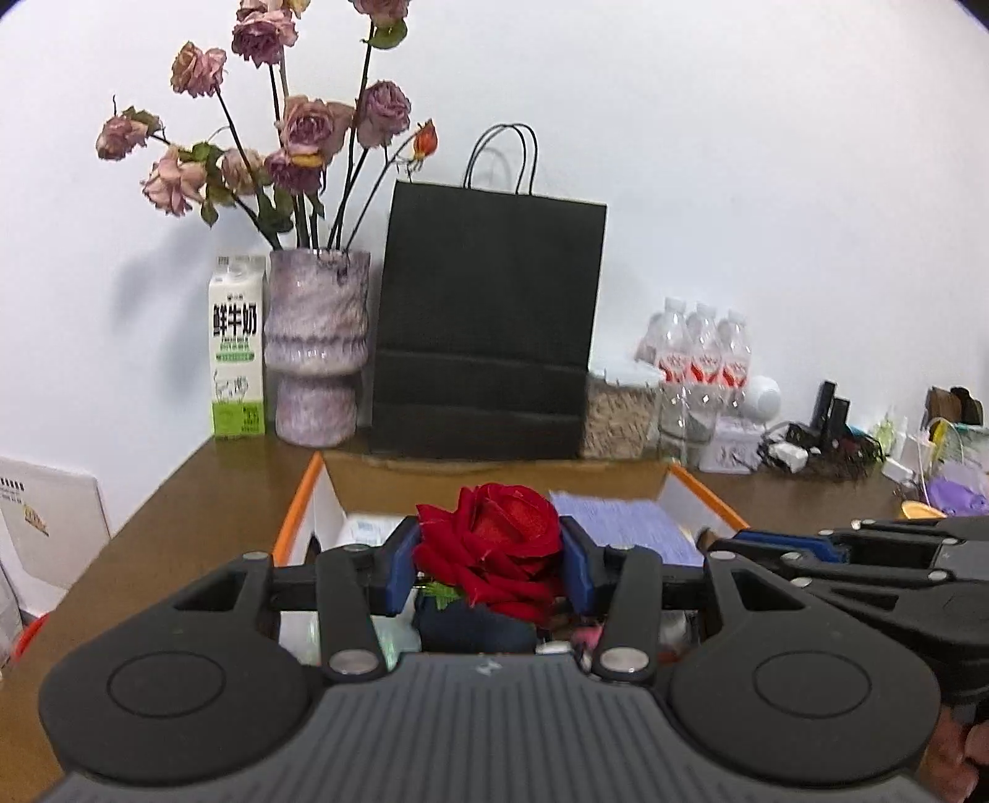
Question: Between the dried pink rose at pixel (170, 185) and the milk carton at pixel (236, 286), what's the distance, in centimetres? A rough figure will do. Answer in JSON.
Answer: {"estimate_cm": 18}

